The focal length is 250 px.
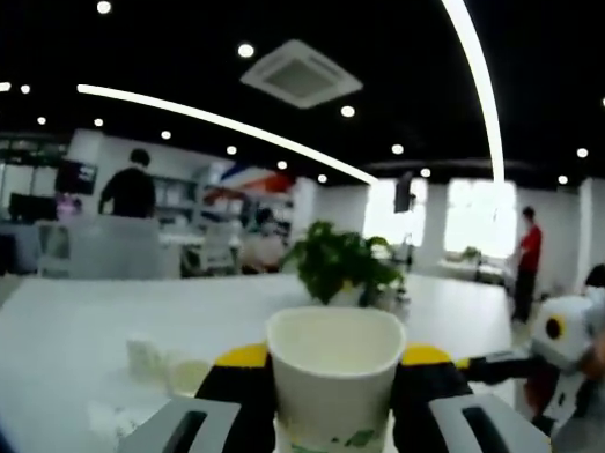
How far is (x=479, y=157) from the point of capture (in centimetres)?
373.2

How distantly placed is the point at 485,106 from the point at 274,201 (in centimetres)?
533.3

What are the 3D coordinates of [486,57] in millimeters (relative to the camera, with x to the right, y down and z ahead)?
(1660, -1657, 1413)

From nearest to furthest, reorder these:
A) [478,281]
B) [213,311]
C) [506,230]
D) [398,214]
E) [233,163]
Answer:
1. [213,311]
2. [398,214]
3. [478,281]
4. [506,230]
5. [233,163]

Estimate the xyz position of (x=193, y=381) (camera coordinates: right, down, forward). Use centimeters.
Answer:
(-17.7, 23.7, 30.2)

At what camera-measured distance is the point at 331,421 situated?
2.73 inches

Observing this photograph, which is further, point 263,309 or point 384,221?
point 384,221

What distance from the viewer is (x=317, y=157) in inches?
195.05

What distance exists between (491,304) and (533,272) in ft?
8.062

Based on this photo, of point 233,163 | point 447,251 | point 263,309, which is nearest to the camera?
point 263,309

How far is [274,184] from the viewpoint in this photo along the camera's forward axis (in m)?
6.447

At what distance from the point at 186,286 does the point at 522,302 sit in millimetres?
3723

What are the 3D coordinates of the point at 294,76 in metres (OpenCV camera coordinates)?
(-0.113, -1.488, 2.132)

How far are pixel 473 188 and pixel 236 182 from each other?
18.030ft

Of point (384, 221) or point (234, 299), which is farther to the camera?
point (384, 221)

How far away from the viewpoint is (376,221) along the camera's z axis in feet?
20.067

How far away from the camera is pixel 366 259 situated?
72.3 centimetres

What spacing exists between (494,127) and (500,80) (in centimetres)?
68.6

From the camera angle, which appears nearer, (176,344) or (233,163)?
(176,344)

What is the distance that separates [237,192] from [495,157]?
5.363 metres

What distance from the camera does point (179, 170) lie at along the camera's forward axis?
4.724m

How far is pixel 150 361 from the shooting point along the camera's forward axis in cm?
29.5

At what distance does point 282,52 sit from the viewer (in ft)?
5.791
